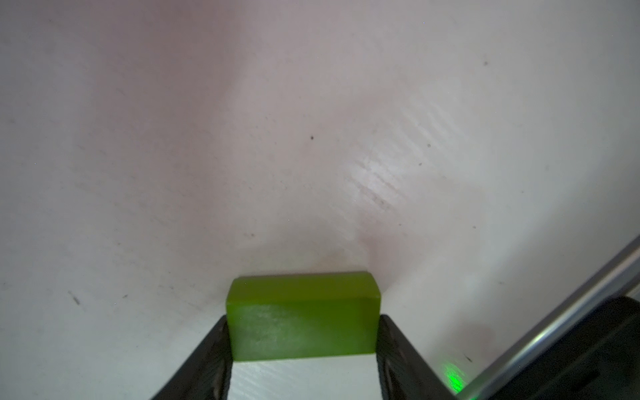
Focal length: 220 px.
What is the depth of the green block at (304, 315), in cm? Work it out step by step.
True size ≈ 6.0 cm
Opposite edges: (227, 319), (379, 312)
Size in the image = sqrt((379 - 227)^2 + (319 - 312)^2) = 152 px
Distance from the camera = focal length * true size / size in the image = 220 * 6.0 / 152 = 8.7 cm
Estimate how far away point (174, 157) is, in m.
0.083
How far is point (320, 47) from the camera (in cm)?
7.5
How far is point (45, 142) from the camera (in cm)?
7.9
